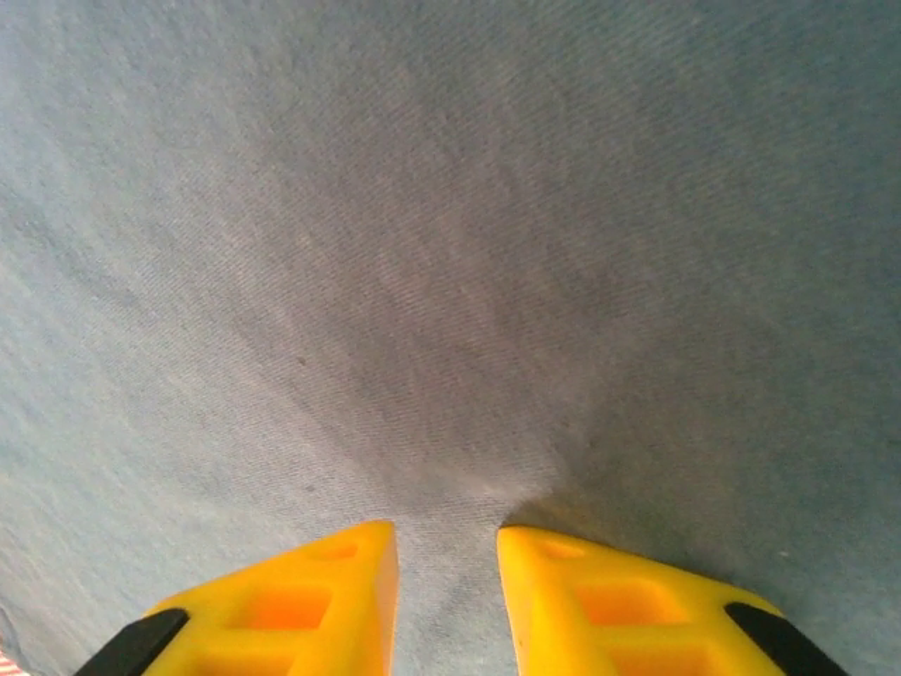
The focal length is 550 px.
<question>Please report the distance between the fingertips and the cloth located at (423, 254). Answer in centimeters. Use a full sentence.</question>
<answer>The gap between the jaw tips and the cloth located at (423, 254) is about 5.2cm.</answer>
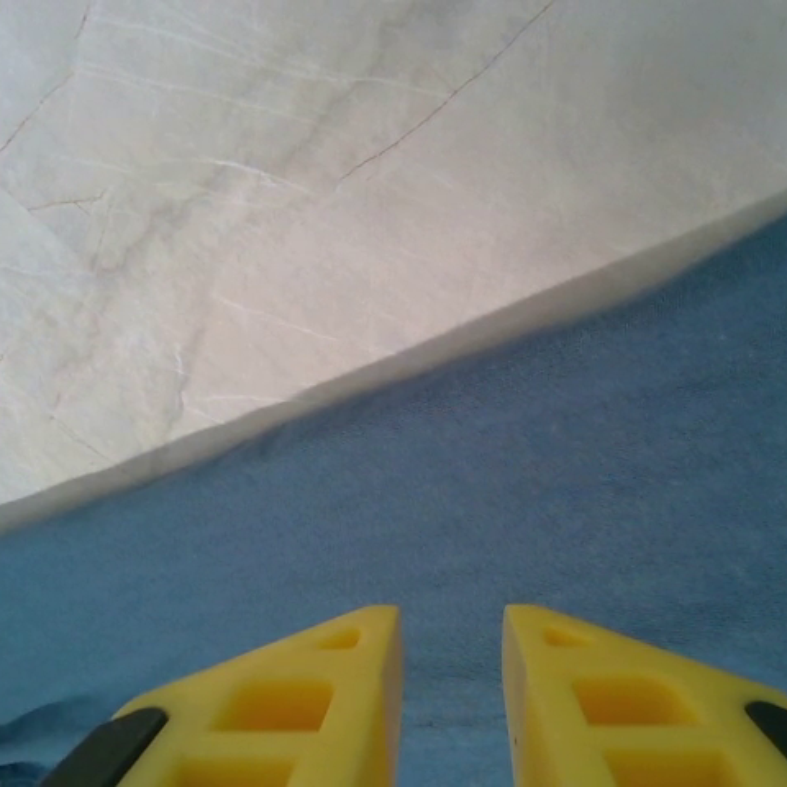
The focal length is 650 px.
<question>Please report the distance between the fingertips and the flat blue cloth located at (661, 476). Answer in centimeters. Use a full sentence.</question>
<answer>The gap between the jaw tips and the flat blue cloth located at (661, 476) is about 7.2cm.</answer>
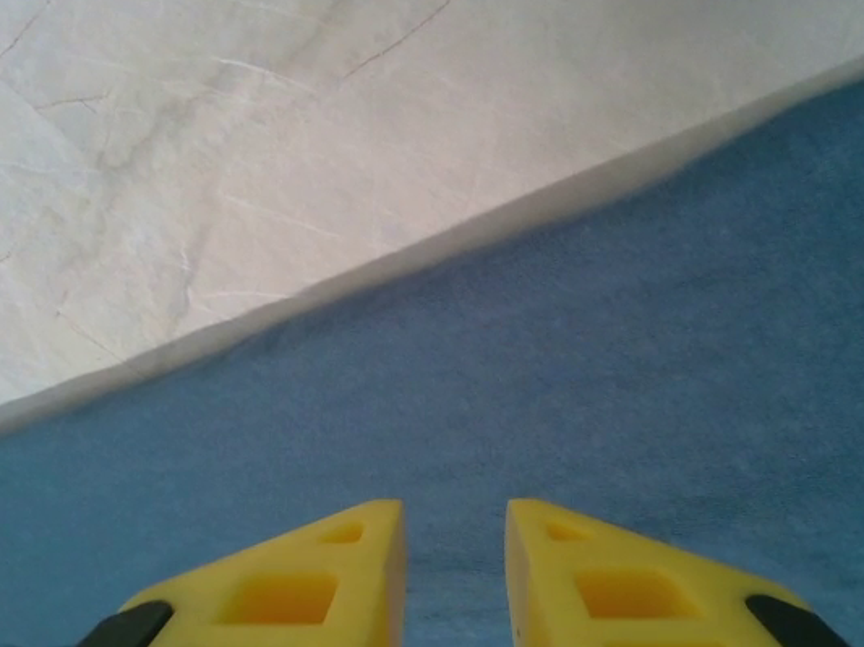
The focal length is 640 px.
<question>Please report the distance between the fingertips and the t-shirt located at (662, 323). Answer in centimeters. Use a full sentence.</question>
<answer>The gap between the jaw tips and the t-shirt located at (662, 323) is about 7.2cm.</answer>
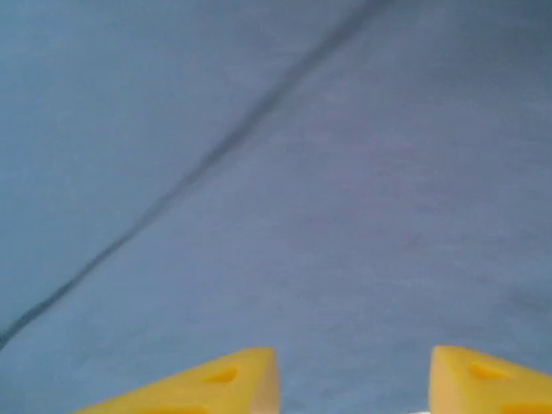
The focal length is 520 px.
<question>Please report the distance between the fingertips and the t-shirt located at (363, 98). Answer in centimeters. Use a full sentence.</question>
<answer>The gap between the jaw tips and the t-shirt located at (363, 98) is about 8.2cm.</answer>
